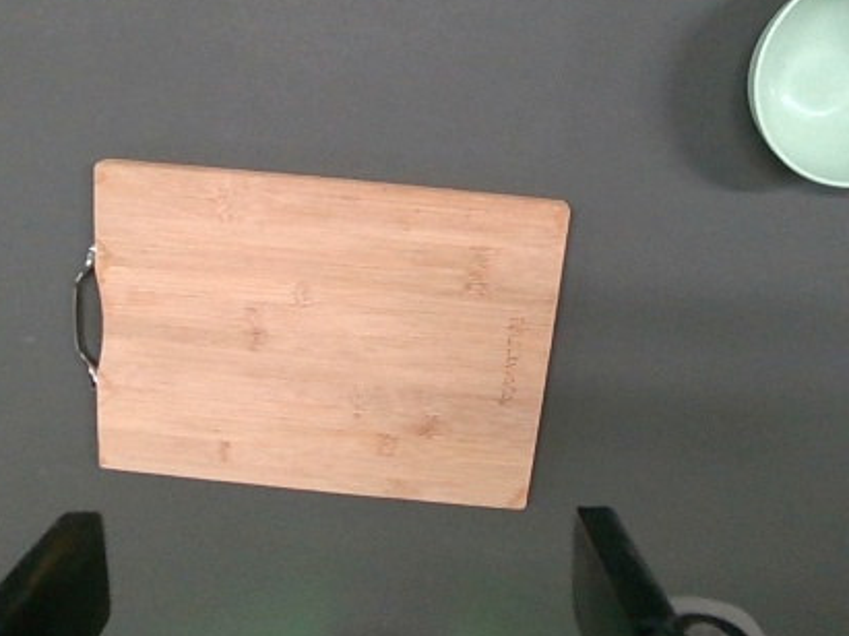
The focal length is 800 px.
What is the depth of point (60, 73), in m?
0.549
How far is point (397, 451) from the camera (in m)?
0.600
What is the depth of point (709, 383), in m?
0.589
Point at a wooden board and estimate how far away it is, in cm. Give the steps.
Position in the image: (319, 333)
Opposite edges: (104, 313), (548, 356)
Span in pixels = √((548 - 104)² + (356 - 313)²) = 446 px
Actual span ≈ 32.4 cm
Depth = focal length · actual span / span in pixels = 800 · 32.4 / 446 = 58.1 cm
